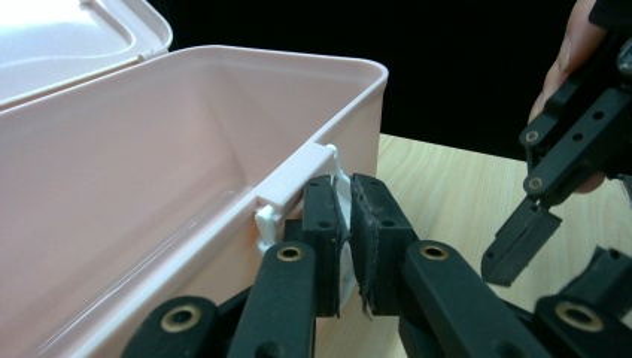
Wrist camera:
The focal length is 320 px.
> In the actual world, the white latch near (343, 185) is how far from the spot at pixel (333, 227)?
Measured in 3D, the distance from the white latch near (343, 185) to the spot at pixel (333, 227) is 3.5 centimeters.
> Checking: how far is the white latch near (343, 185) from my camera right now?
Looking through the camera, the white latch near (343, 185) is about 10.7 centimeters away.
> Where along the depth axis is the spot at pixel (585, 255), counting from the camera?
The distance from the camera to the spot at pixel (585, 255) is 22.1 centimeters.
